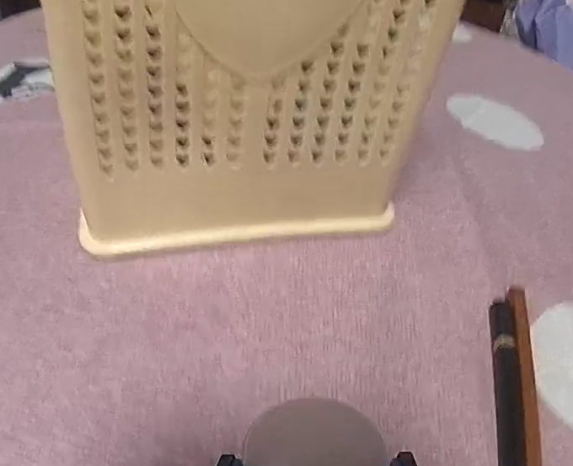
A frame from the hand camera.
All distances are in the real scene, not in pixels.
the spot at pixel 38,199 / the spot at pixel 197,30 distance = 4.8 in
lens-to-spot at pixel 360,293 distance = 7.5 in
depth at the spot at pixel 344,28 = 6.2 in
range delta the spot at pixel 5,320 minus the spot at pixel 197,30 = 0.9 in
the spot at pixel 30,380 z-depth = 5.9 in
